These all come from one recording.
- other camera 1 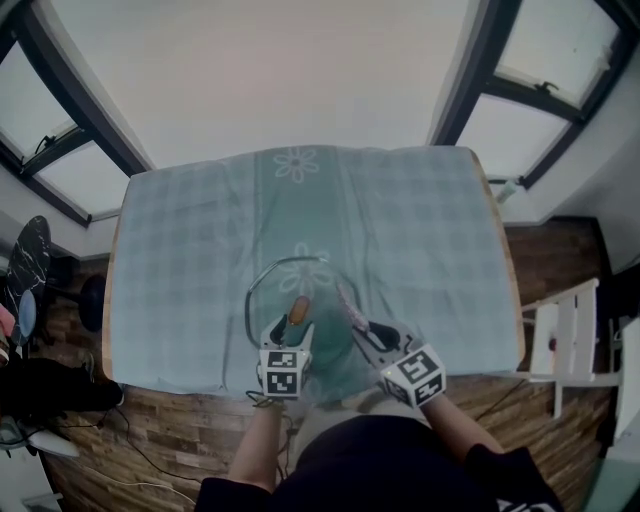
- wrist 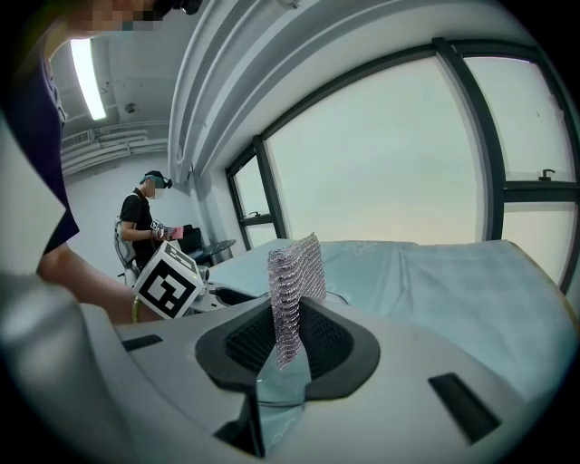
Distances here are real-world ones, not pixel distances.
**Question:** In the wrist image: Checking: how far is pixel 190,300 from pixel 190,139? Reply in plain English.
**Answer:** 1835 mm

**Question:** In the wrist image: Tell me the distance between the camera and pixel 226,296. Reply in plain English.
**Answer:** 217 mm.

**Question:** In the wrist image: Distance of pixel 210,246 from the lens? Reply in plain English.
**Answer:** 1737 mm, roughly.

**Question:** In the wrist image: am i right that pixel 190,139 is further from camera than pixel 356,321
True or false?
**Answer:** True.

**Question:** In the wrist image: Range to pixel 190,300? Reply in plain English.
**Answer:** 128 mm from the camera.

